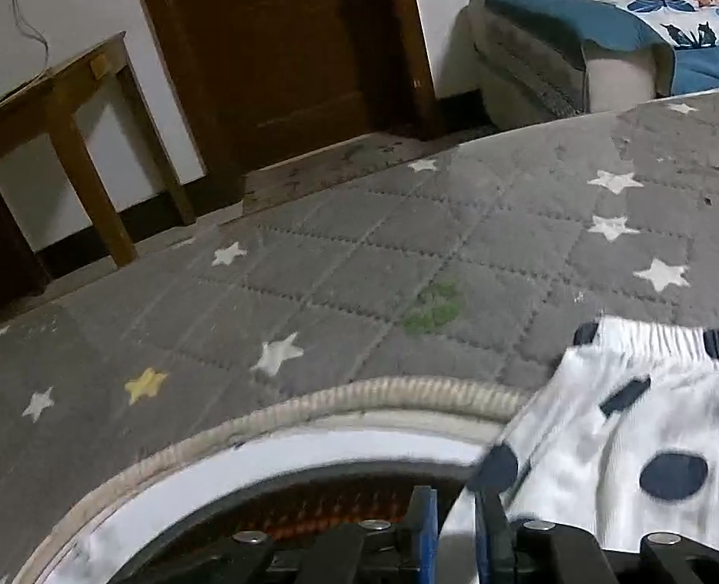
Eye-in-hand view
In this image, the depth of pixel [77, 54] is roughly five feet.
Pixel [115, 35] and pixel [527, 372] differ in depth, and the closer of them is pixel [527, 372].
Along the camera's viewing axis, pixel [137, 63] is six feet out.
Pixel [229, 341] has a depth from the camera of one foot.
Between pixel [326, 102] and pixel [309, 483], the more distant from the lens is pixel [326, 102].
